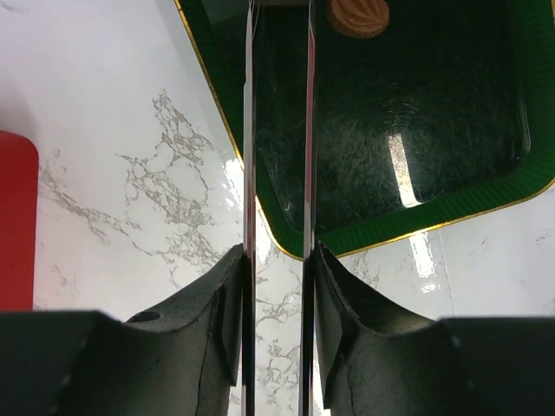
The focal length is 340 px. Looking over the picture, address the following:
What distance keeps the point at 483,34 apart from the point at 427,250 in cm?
13.8

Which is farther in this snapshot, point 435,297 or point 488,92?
point 435,297

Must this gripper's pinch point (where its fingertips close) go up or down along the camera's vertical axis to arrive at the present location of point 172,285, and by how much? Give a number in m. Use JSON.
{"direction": "down", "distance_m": 0.040}

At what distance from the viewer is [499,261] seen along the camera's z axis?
0.781 ft

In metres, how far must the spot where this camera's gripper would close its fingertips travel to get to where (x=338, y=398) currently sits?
0.078

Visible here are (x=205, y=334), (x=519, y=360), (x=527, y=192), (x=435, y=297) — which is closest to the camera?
(x=519, y=360)

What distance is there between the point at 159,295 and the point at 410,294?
0.630 feet

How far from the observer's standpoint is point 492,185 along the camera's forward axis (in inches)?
8.45

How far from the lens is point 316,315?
118 millimetres

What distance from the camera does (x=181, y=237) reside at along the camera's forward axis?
24.9 cm

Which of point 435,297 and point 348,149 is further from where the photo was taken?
point 435,297

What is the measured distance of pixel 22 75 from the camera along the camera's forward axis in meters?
0.220

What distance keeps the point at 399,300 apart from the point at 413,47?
172 millimetres

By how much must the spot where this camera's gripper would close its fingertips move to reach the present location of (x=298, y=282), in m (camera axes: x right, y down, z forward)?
(0.014, 0.036, 0.104)

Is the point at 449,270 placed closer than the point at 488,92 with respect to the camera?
No

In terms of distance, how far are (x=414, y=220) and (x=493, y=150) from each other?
6.6cm

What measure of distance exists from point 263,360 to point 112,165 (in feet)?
0.627

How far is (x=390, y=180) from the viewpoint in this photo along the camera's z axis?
0.223 metres

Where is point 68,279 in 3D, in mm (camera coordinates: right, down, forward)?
(-170, 56, 266)

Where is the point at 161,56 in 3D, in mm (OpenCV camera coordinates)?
(-76, -95, 211)

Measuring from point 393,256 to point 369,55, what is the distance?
13.5 centimetres

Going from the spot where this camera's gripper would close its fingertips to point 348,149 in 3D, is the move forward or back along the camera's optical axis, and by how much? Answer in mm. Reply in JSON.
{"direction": "forward", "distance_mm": 70}

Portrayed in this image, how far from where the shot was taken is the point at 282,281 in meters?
0.254

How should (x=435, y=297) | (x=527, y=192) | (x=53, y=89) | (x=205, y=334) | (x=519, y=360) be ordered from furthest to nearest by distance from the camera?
(x=435, y=297)
(x=53, y=89)
(x=527, y=192)
(x=205, y=334)
(x=519, y=360)

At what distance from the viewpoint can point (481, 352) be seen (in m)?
0.032

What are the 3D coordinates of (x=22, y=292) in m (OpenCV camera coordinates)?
(-0.200, 0.064, 0.259)

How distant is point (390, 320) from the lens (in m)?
0.069
